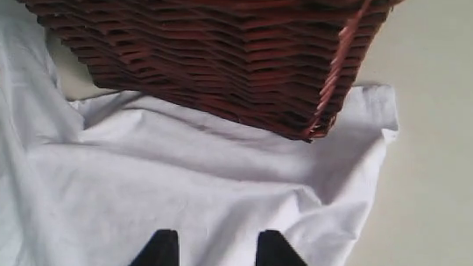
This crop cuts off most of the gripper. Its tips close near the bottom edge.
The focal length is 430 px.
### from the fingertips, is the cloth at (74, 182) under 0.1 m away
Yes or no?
no

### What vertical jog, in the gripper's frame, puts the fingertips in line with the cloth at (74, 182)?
down by 0.091 m

